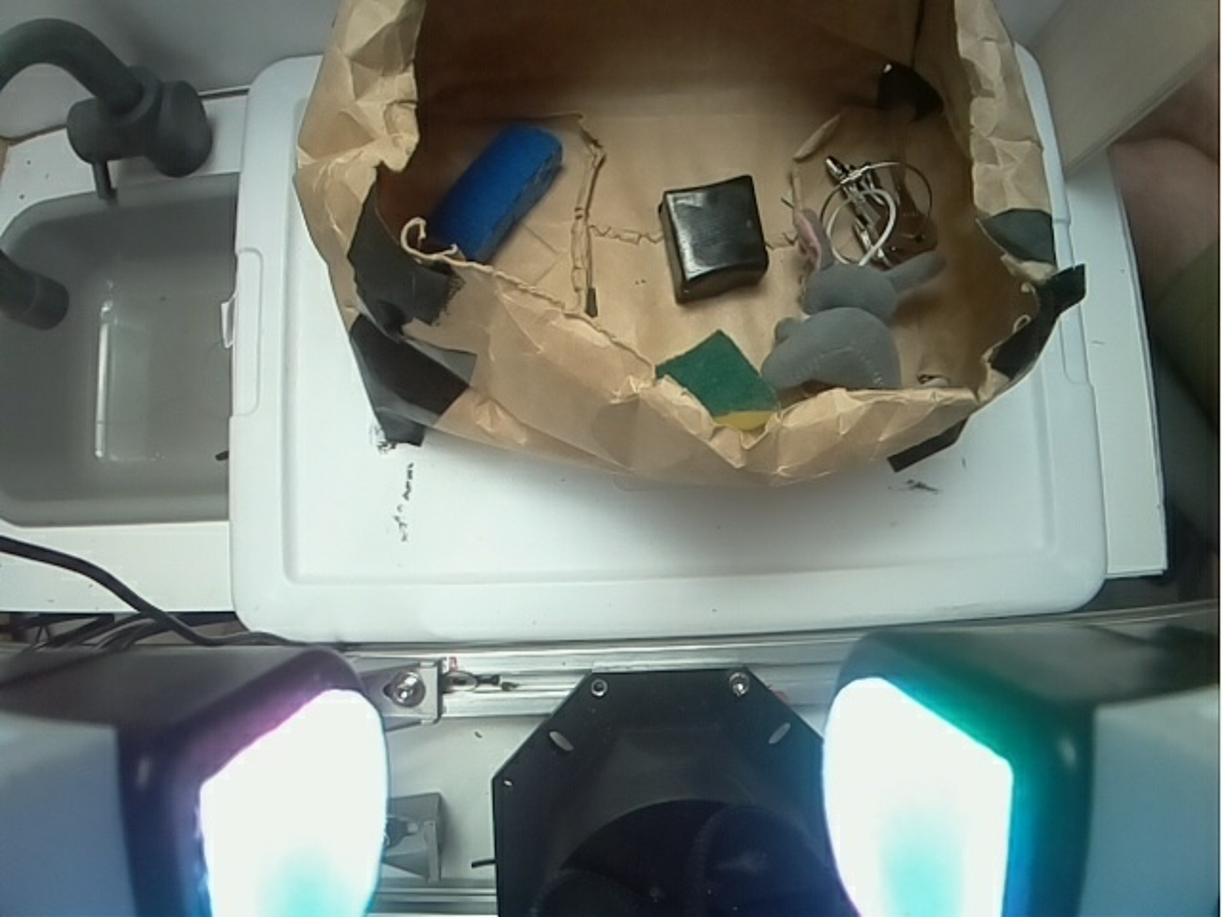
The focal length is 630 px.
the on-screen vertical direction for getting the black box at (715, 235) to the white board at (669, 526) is down
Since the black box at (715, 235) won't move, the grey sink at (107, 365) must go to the right in the image to meet it.
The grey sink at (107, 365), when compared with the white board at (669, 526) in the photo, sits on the left.
